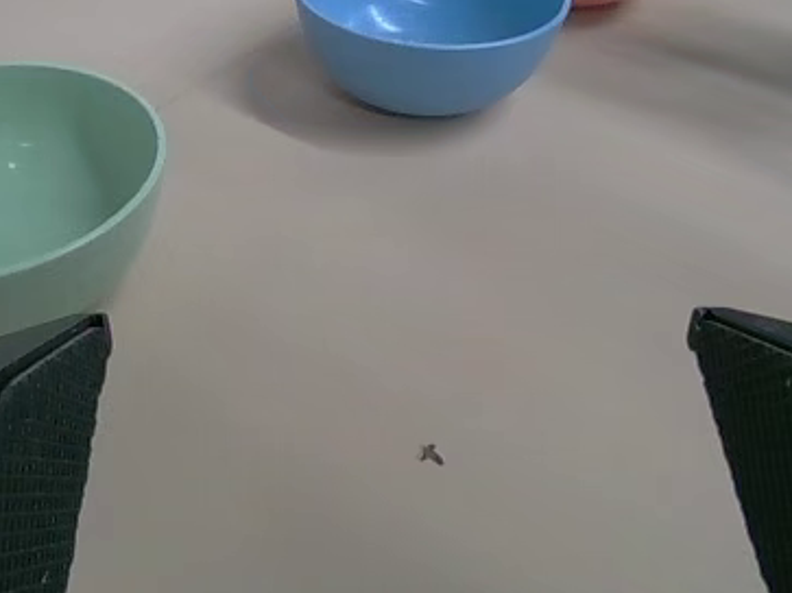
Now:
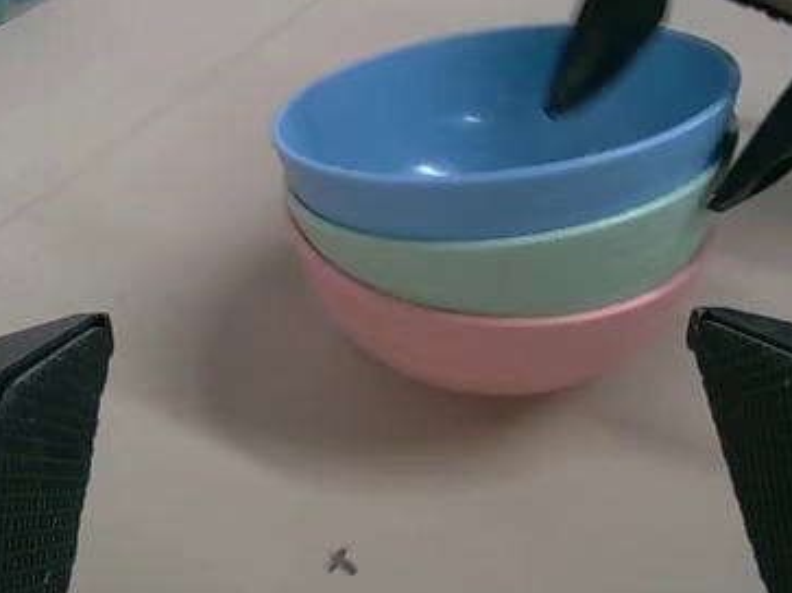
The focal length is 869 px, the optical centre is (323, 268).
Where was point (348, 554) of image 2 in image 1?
[435, 448]
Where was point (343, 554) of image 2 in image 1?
[431, 448]
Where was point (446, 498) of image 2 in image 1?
[521, 413]
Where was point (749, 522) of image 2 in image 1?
on the gripper
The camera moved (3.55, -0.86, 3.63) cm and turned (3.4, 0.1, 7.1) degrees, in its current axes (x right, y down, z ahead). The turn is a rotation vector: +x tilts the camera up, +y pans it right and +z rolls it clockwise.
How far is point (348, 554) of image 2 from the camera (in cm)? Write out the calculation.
In image 1: (435, 448)
Lens distortion: small
Corrected for the turn = (435, 448) rotated by (-3.4, -0.1, -7.1) degrees = (460, 487)
Disparity in x = 460 - 348 = 112 px
Pixels from centre = 460 - 323 = 137 px
Depth = (focal length * move right - pixels from centre * move ahead) / disparity = (869 * 3.55 - 137 * 3.63) / 112 = (3084.95 - 497.31) / 112 = 2587.64 / 112 = 23.1 cm
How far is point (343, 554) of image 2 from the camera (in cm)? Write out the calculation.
In image 1: (431, 448)
Lens distortion: small
Corrected for the turn = (431, 448) rotated by (-3.4, -0.1, -7.1) degrees = (456, 487)
Disparity in x = 456 - 343 = 113 px
Pixels from centre = 456 - 323 = 133 px
Depth = (focal length * move right - pixels from centre * move ahead) / disparity = (869 * 3.55 - 133 * 3.63) / 113 = (3084.95 - 482.79) / 113 = 2602.16 / 113 = 23.0 cm
